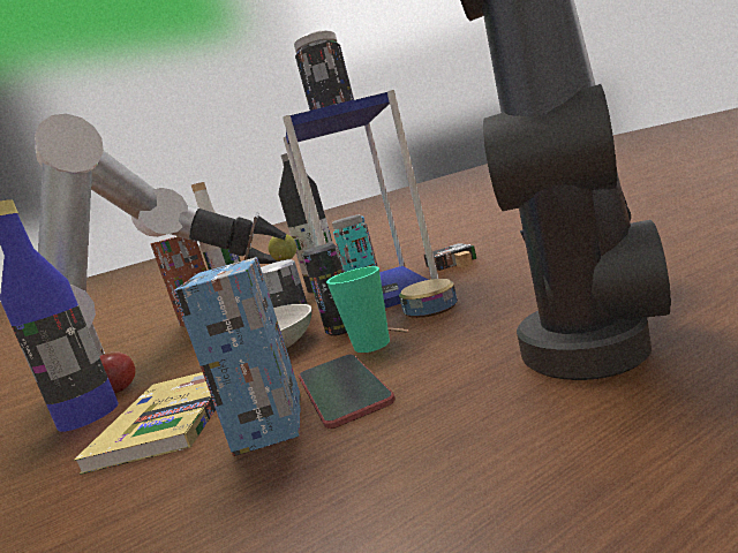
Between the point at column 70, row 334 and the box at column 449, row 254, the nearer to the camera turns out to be the point at column 70, row 334.
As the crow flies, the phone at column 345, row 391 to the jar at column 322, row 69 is 0.510 m.
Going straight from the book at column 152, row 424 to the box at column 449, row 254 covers 0.621 m.
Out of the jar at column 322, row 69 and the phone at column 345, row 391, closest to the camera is the phone.
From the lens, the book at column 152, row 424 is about 0.501 m away.
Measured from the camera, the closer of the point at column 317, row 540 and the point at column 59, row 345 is the point at column 317, row 540.
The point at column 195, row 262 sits 1.018 m from the camera.
